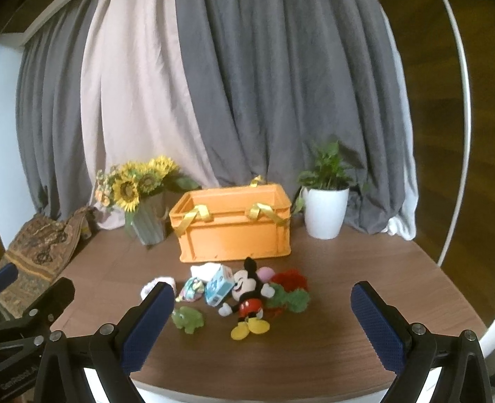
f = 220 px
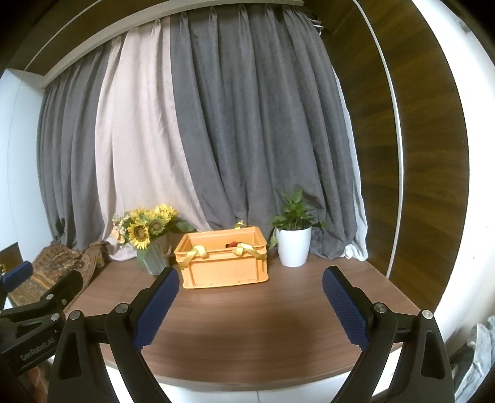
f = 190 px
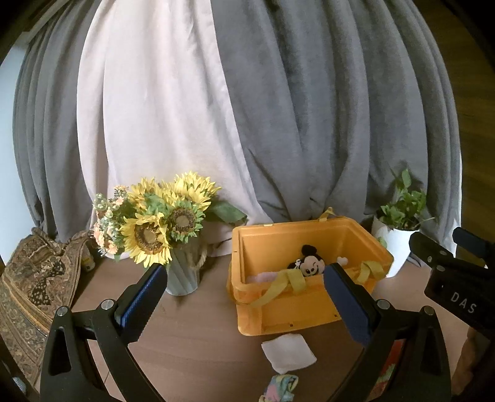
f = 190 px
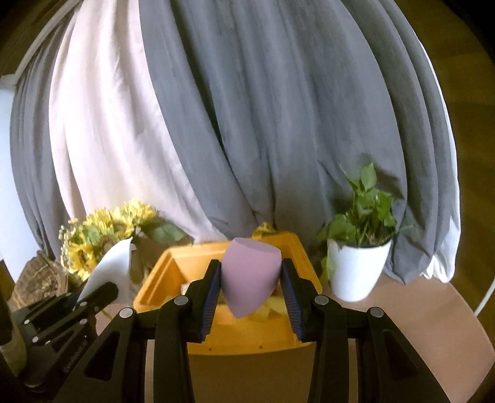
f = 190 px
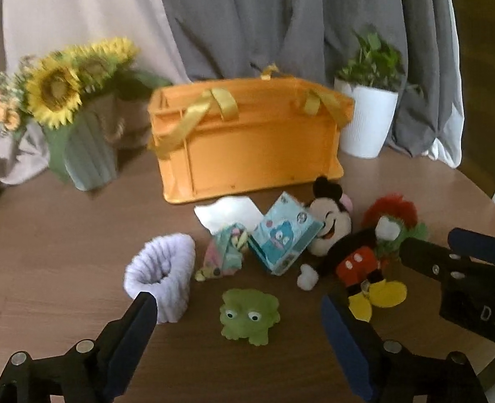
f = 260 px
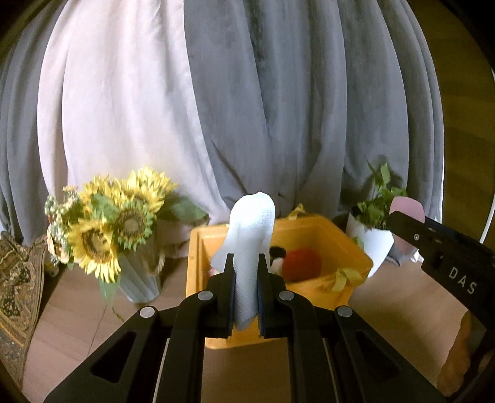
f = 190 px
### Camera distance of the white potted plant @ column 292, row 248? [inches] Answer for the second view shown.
26.0 inches.

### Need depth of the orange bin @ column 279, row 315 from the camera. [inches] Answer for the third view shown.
11.5 inches.

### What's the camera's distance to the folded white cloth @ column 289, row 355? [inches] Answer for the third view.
9.7 inches.

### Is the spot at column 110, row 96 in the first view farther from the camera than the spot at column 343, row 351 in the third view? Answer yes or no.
Yes.

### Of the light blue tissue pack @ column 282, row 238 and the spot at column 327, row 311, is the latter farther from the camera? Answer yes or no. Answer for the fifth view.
No.

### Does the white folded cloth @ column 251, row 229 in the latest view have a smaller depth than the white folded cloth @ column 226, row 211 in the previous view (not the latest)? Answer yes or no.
Yes.

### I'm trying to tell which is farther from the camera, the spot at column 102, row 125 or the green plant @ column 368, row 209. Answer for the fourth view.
The spot at column 102, row 125.

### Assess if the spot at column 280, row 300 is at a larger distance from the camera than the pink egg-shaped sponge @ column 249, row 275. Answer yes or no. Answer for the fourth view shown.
Yes.

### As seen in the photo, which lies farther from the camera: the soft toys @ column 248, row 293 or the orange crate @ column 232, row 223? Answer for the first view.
The orange crate.

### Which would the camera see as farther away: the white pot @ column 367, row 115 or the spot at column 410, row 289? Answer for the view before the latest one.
The white pot @ column 367, row 115.

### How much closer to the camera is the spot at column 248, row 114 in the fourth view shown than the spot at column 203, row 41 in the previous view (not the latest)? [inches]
3.9 inches.

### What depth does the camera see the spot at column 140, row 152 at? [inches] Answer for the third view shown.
15.6 inches.

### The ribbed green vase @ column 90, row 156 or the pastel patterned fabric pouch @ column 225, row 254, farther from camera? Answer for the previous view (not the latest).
The ribbed green vase.

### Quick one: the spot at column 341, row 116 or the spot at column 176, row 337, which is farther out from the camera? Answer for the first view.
The spot at column 341, row 116.

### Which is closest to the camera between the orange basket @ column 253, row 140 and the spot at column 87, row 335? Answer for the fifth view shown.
The spot at column 87, row 335.

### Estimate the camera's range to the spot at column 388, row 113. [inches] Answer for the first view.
18.4 inches.

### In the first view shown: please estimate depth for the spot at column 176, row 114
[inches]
25.5 inches.

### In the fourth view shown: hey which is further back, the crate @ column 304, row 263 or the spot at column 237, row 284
The crate @ column 304, row 263.

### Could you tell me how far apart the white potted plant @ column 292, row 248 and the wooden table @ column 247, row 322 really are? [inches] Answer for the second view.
12.5 inches.

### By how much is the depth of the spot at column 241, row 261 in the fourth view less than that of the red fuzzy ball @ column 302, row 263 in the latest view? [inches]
8.4 inches.

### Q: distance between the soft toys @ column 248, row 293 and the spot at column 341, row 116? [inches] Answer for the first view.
20.8 inches.

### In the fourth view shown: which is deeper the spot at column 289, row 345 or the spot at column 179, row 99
The spot at column 179, row 99.

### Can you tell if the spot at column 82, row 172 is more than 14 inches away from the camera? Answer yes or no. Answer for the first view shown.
Yes.

